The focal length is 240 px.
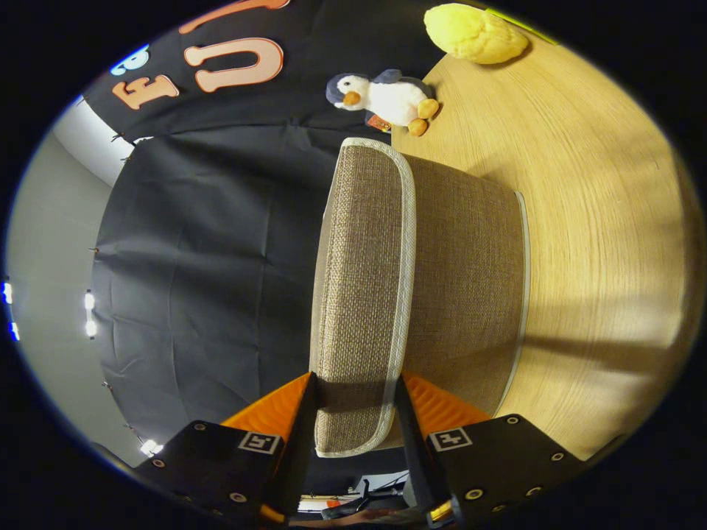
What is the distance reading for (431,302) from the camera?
0.155 metres

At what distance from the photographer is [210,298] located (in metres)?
0.772

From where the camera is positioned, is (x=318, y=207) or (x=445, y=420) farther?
(x=318, y=207)

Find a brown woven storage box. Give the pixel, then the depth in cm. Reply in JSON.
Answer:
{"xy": [467, 294], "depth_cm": 16.4}

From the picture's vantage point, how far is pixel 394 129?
562 millimetres

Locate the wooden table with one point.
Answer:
(599, 258)

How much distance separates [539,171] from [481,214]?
0.104 meters

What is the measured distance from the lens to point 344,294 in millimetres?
127

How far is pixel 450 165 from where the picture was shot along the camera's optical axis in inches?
13.27

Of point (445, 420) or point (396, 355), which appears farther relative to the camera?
point (396, 355)

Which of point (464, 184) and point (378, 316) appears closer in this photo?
point (378, 316)

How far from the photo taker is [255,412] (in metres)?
0.086

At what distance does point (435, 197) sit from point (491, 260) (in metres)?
0.075

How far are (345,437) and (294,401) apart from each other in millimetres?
59

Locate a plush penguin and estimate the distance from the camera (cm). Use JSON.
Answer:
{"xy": [386, 96], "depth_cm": 35.6}

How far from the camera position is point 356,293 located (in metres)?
0.129

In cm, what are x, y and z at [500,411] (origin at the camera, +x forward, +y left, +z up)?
(17.7, -15.8, -17.9)

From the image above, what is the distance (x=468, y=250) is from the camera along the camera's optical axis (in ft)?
0.550

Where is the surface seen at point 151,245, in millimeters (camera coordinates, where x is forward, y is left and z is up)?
(751, 848, 106)

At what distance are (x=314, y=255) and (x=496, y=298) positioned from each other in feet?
2.396
